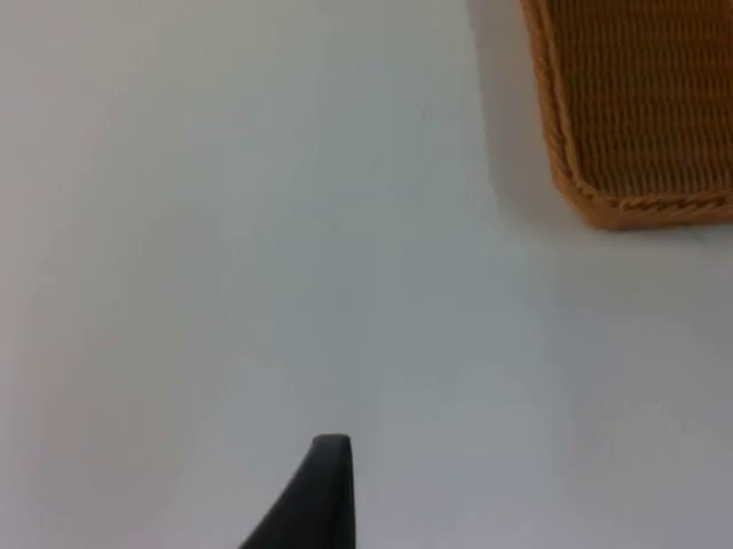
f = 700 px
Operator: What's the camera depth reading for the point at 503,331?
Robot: 16.3 inches
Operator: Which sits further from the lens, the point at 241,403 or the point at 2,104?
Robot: the point at 2,104
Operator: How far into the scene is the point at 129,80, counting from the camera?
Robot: 18.9 inches
